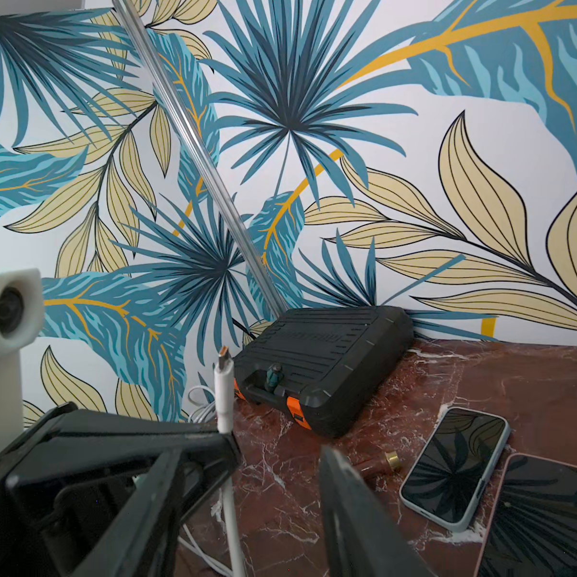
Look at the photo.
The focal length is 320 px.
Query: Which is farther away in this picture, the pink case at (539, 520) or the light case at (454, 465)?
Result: light case
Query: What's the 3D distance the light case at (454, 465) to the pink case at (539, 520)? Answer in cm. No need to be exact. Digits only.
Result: 9
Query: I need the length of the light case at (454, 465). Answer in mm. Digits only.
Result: 149
